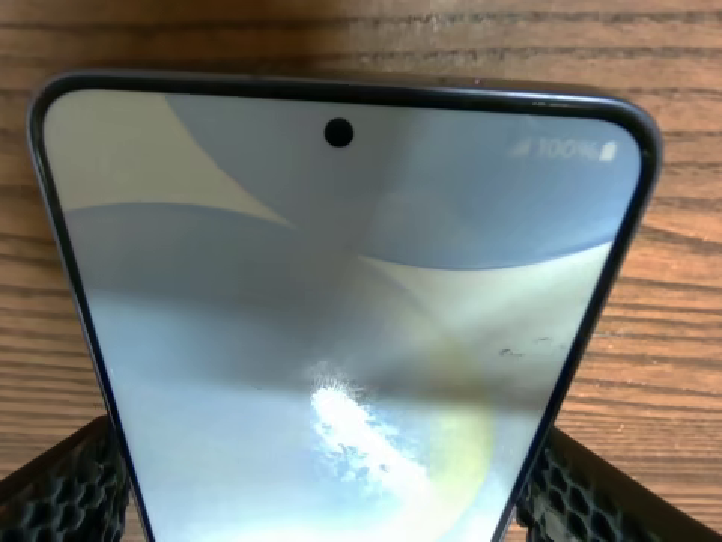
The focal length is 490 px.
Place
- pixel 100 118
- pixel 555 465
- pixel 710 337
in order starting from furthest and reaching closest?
pixel 710 337, pixel 555 465, pixel 100 118

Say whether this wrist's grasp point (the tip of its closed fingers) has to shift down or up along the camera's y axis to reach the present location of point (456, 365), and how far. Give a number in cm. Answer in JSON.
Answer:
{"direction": "up", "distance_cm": 1.9}

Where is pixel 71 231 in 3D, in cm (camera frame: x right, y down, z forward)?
(-4.1, -0.6, 6.7)

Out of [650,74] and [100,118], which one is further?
[650,74]

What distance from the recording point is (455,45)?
0.289 feet

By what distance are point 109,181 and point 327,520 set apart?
7.6cm

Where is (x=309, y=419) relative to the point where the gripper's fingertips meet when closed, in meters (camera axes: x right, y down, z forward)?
(-0.003, -0.008, -0.010)

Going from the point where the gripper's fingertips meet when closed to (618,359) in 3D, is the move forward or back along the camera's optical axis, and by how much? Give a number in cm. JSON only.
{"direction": "forward", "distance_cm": 3.1}

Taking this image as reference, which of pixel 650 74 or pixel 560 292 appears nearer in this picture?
pixel 560 292

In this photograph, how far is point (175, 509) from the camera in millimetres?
95

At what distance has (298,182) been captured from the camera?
0.065 metres

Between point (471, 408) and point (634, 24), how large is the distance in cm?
7.4

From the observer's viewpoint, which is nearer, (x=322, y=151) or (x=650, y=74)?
(x=322, y=151)

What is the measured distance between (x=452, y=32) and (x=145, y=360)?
7.7 centimetres

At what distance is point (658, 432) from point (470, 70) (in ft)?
0.377

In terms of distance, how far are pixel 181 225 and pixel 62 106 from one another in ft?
0.068

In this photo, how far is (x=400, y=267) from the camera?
0.071 m

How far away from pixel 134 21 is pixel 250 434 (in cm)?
7.4

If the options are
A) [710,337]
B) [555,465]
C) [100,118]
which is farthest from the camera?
[710,337]

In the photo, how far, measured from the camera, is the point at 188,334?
0.076m

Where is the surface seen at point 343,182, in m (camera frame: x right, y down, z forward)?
(-0.002, -0.012, 0.065)

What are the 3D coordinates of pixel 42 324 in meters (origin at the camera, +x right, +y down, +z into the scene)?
(-0.071, 0.012, 0.104)

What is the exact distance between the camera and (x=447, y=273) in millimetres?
72

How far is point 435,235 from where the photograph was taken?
2.71 inches

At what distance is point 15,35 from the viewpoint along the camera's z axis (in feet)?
0.259

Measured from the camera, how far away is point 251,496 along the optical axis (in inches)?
3.71

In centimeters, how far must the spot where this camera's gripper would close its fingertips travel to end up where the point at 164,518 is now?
3.7
